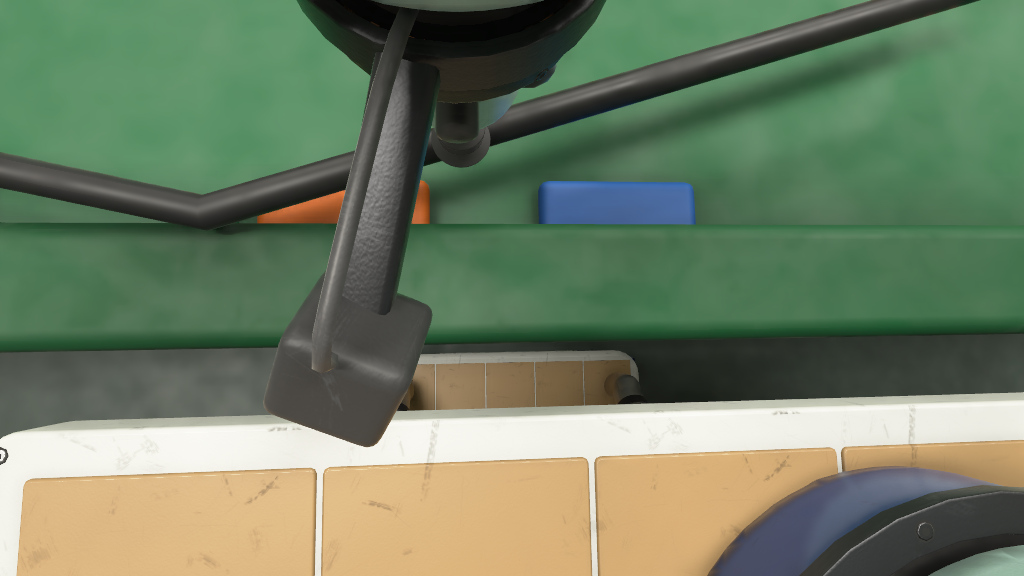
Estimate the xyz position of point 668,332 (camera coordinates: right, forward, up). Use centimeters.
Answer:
(7.7, 25.3, -2.2)

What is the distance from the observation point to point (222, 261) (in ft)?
0.773

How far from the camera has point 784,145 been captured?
1.019 feet

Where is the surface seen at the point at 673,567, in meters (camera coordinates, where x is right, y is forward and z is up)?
(0.053, 0.170, -0.092)

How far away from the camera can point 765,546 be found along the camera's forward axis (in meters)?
0.159

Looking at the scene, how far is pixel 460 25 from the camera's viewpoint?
0.094 meters

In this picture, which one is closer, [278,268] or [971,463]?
[971,463]

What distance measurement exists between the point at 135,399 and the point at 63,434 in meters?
1.119

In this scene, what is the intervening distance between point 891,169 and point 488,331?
271mm

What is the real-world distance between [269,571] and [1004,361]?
1.671 m

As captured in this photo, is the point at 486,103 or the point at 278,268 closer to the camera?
the point at 486,103

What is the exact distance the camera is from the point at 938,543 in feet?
0.451

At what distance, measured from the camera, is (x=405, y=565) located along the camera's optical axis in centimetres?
16.2

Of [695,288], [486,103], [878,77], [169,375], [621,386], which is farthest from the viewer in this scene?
[169,375]

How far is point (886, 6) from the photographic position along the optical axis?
0.854 feet

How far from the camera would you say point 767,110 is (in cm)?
31.2

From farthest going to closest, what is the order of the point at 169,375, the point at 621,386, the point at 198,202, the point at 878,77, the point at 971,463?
1. the point at 169,375
2. the point at 621,386
3. the point at 878,77
4. the point at 198,202
5. the point at 971,463

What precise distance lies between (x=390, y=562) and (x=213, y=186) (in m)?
0.220

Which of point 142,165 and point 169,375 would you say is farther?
point 169,375

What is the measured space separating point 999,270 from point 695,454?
22.6 centimetres

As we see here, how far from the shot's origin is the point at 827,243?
26.3 cm

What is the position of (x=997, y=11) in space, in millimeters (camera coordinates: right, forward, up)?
(316, 334, 180)

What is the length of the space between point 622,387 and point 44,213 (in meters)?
0.822
